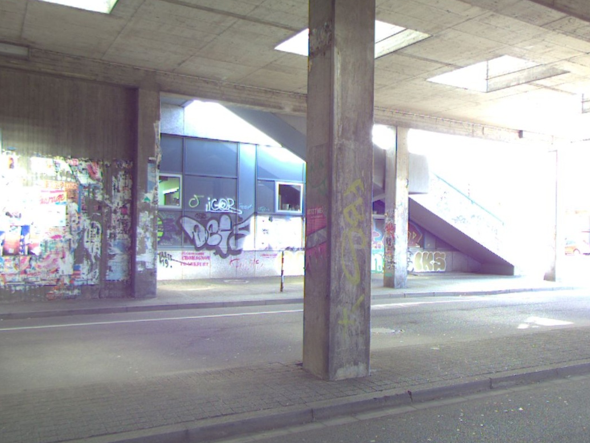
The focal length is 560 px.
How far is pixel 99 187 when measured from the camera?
12.3 m

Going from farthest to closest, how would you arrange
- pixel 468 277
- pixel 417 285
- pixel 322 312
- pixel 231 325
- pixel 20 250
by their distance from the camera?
pixel 468 277
pixel 417 285
pixel 20 250
pixel 231 325
pixel 322 312

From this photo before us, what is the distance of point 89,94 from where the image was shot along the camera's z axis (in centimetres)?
1226

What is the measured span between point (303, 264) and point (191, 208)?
463 inches

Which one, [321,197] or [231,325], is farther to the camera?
[231,325]

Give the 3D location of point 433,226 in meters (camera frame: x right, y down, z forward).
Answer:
(5.13, 0.17, 20.46)

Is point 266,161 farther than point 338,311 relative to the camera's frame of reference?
Yes

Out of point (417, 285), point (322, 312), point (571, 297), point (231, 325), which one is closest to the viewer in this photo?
point (322, 312)

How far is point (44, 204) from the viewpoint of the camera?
11.8 meters

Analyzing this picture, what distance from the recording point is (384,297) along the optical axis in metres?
13.1

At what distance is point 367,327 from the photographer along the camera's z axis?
8.61 m

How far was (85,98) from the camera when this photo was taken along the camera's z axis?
40.0ft

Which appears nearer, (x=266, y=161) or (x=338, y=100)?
(x=338, y=100)

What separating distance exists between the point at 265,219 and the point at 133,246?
6.11 meters

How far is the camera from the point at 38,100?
464 inches

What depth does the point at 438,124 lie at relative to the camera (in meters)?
16.6

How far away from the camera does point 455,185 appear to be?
21854mm

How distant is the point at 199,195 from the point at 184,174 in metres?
0.73

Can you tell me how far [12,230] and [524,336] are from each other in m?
9.75

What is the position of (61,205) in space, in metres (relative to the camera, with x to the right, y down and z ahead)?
(-4.83, -0.32, 11.98)

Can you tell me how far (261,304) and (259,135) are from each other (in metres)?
7.46

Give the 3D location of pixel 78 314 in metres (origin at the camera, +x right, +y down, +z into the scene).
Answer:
(-3.84, 1.59, 10.23)

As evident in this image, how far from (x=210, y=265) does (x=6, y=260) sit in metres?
6.47
